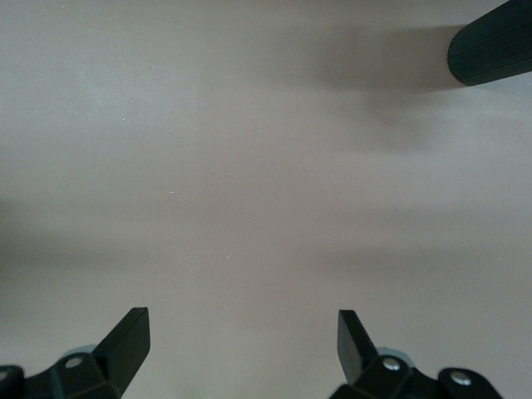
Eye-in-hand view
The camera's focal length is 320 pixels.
how far left or right do the fingers have to go to be in line with the black cylinder near x=490, y=50
[A] right by 29 centimetres
[B] left by 29 centimetres
A

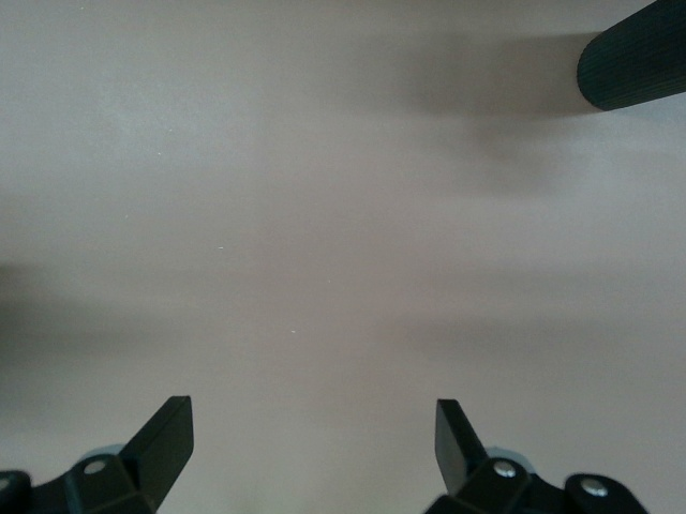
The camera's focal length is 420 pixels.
how far left or right do the fingers have to go to be in line with the black cylinder near x=632, y=64
[A] left by 29 centimetres
[B] right by 29 centimetres
B

